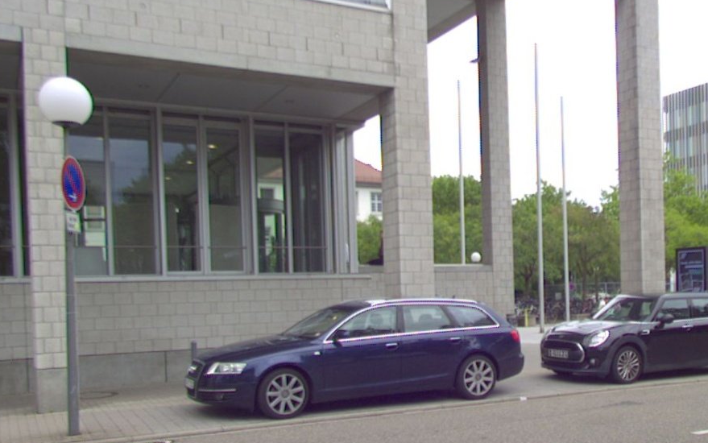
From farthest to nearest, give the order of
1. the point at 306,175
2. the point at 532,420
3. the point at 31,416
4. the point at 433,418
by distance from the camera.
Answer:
the point at 306,175
the point at 31,416
the point at 433,418
the point at 532,420

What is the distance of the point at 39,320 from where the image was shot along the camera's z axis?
38.0 ft

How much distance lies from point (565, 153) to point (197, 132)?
21.1 metres

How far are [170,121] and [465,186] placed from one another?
64.1 feet

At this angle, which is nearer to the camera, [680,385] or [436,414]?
[436,414]

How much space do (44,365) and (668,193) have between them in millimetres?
11633

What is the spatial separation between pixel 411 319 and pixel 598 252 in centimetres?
3212

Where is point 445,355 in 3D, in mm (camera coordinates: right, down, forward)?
(1255, 1790, 10901)

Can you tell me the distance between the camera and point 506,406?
10.2 m

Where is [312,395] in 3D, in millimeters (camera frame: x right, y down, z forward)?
(-520, 2142, 10164)

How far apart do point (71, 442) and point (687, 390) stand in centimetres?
824

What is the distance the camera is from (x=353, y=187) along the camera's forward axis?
16.6 meters

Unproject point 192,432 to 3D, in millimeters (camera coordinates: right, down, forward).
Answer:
(-1839, 2365, 9428)

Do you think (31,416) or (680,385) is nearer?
(31,416)

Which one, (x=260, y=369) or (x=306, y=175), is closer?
(x=260, y=369)

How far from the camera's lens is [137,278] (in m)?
14.2

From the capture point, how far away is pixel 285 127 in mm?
15960

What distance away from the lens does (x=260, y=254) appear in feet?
49.5

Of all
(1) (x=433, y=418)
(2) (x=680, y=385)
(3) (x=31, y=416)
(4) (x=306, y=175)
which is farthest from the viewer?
(4) (x=306, y=175)

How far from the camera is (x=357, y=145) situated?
1669cm

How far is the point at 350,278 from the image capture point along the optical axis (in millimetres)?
15698

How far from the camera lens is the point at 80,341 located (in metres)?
11.3

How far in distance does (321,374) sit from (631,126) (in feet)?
30.0
